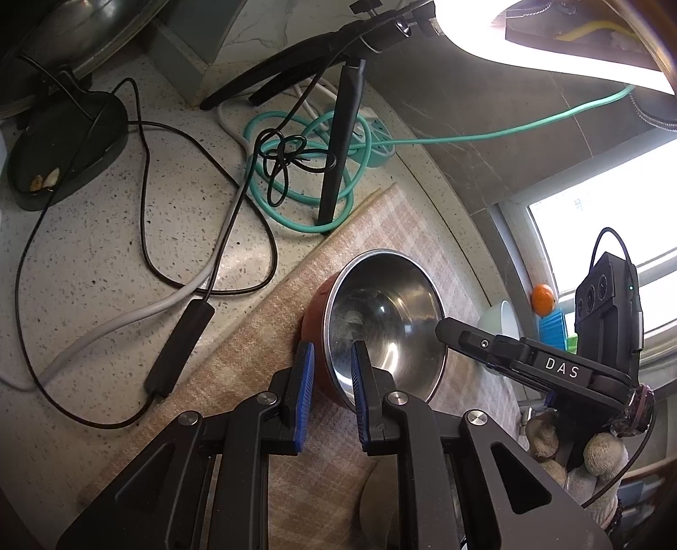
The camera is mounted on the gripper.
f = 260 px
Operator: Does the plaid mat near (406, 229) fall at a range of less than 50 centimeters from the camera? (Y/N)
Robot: Y
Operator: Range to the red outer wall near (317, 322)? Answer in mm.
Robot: Depth: 131 millimeters.
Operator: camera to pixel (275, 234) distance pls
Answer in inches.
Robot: 8.8 inches or so.
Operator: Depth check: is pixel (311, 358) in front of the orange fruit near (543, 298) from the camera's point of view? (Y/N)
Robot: Y
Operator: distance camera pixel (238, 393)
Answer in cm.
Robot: Somewhere near 14.1 centimeters.
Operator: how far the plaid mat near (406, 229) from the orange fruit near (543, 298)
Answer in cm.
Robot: Looks like 41.9 centimeters.
